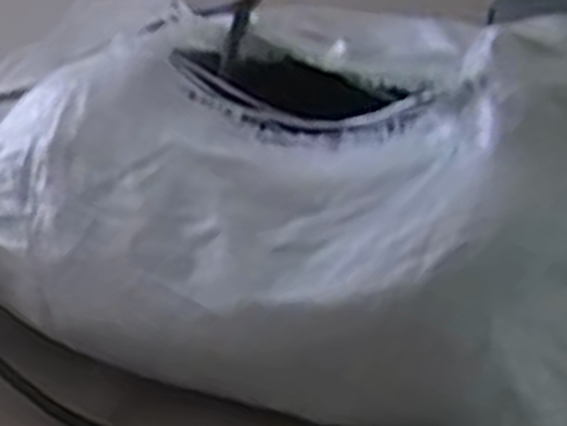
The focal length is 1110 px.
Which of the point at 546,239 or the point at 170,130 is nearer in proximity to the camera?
the point at 546,239

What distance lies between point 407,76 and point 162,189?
0.583 feet

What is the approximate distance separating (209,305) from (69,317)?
0.359ft

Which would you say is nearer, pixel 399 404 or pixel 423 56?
pixel 399 404

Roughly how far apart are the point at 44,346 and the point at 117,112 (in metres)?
0.164

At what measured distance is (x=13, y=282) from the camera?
2.349ft

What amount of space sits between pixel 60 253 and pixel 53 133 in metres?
0.084

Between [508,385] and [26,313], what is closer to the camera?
[508,385]

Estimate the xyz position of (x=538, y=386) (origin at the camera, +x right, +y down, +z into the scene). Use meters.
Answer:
(0.141, 0.096, 0.621)

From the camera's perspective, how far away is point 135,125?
73.6 cm

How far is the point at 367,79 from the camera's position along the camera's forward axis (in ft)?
2.498

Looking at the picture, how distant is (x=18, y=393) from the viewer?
0.713m

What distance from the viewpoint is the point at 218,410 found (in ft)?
2.264

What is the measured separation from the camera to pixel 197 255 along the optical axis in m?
0.665

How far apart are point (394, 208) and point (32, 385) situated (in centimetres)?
26.1

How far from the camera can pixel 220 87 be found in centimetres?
77.1

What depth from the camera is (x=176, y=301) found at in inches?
26.16

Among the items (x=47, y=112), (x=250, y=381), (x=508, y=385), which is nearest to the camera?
(x=508, y=385)

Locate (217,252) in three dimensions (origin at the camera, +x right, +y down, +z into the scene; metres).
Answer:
(-0.040, 0.023, 0.663)

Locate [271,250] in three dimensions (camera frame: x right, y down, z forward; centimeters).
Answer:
(-0.8, 2.3, 68.7)

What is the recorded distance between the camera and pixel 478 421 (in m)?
0.623

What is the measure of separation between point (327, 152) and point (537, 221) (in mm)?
155

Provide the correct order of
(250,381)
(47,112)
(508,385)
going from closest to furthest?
1. (508,385)
2. (250,381)
3. (47,112)
